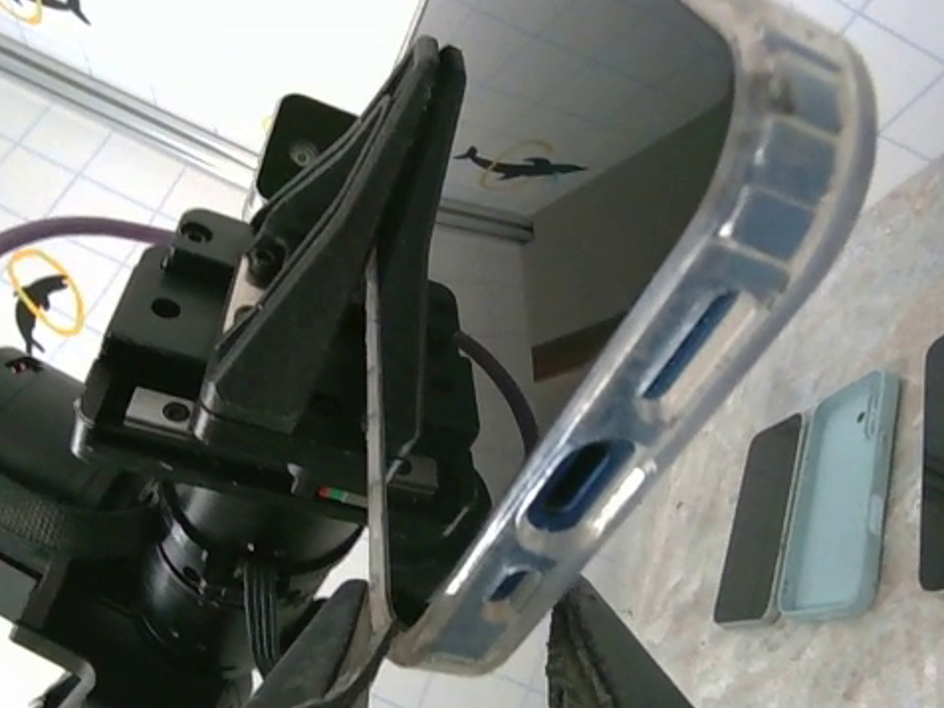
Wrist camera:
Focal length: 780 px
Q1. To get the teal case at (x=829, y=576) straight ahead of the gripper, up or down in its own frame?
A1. Down

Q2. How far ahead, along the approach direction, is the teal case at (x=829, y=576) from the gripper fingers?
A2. 264 mm

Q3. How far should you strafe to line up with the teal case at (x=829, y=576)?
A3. Right 210 mm

